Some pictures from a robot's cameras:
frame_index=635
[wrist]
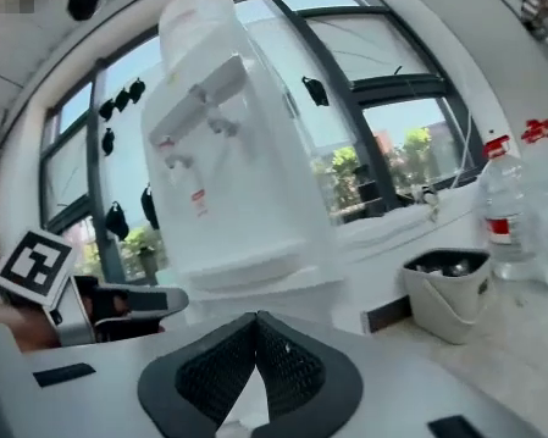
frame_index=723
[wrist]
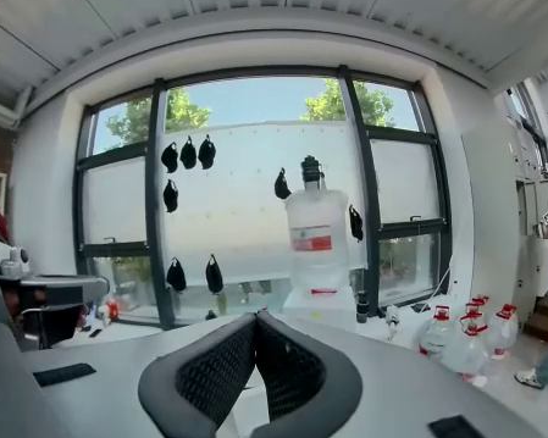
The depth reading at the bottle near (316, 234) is 729 millimeters.
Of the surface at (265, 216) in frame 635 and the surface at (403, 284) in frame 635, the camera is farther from the surface at (403, 284) in frame 635.
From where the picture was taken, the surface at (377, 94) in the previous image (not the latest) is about 909 millimeters away.
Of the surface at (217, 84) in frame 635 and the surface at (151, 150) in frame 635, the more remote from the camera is the surface at (151, 150) in frame 635.
